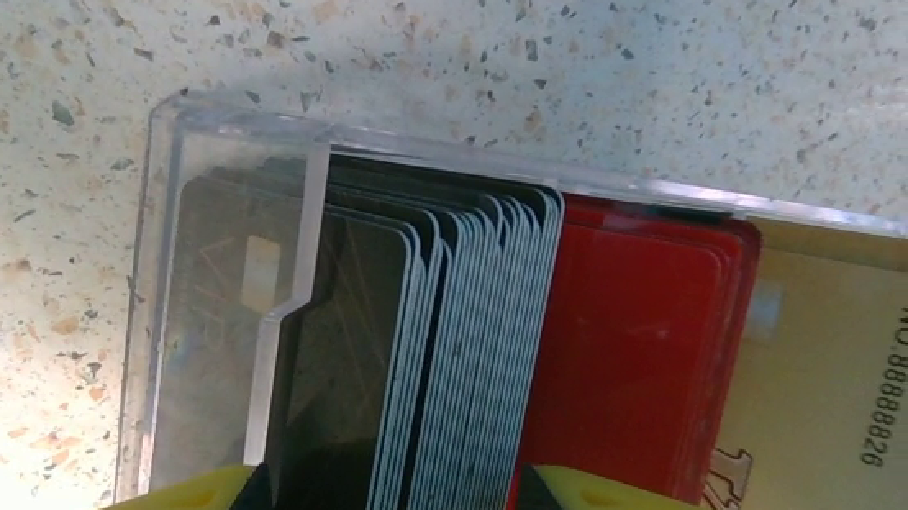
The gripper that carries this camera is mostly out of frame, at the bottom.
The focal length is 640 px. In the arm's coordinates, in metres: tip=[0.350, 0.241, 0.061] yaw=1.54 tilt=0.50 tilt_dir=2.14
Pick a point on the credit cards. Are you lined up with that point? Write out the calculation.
Credit cards: pixel (482, 353)
Going straight down, the gripper lands at: (395, 497)
Error right in the image ≈ 0.009 m
Error up in the image ≈ 0.022 m
Image right, in the arm's axes = (cos(yaw), sin(yaw)) = (cos(1.54), sin(1.54)) = (0.031, 1.000)
Image up, in the arm's axes = (-sin(yaw), cos(yaw)) = (-1.000, 0.031)
Move = error right × image right + error up × image up = 0.009 × (0.031, 1.000) + 0.022 × (-1.000, 0.031) = (-0.022, 0.010) m
Target = tip + move = (0.350, 0.241) + (-0.022, 0.010) = (0.328, 0.251) m
Distance to move = √((-0.022)² + 0.010²) = 0.024 m
Lined up (within 0.02 m)? 0.024 ≥ 0.02, so no
